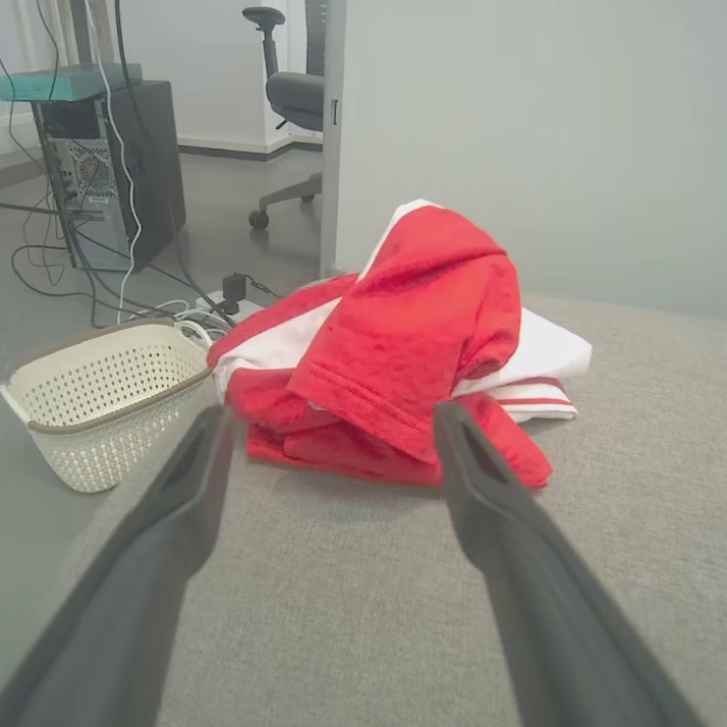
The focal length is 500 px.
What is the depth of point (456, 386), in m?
0.282
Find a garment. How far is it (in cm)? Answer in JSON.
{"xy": [403, 349], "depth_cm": 24.0}
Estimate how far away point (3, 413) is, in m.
1.063
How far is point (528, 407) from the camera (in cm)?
30.8
